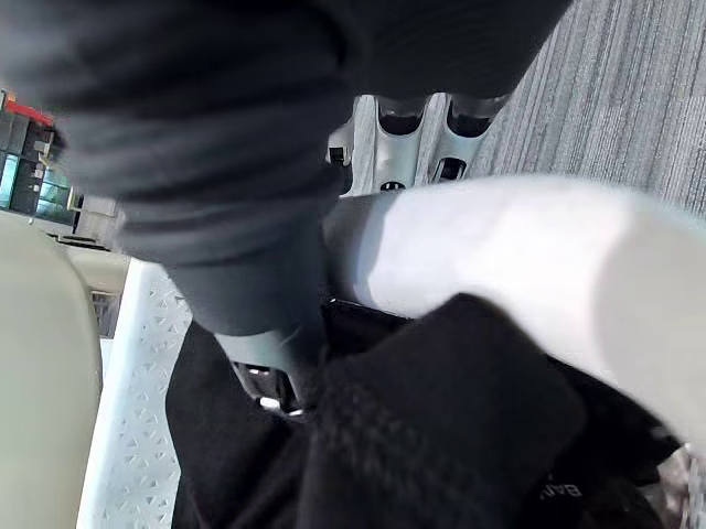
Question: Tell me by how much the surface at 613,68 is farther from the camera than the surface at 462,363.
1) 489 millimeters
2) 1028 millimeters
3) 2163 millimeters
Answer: 1)

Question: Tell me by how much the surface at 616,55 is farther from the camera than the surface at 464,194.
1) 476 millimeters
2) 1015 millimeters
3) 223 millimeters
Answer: 1)

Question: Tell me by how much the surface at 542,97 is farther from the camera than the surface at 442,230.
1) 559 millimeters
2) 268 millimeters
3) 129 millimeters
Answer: 1)

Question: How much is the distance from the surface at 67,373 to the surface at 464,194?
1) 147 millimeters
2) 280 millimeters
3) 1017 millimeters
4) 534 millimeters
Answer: 2)

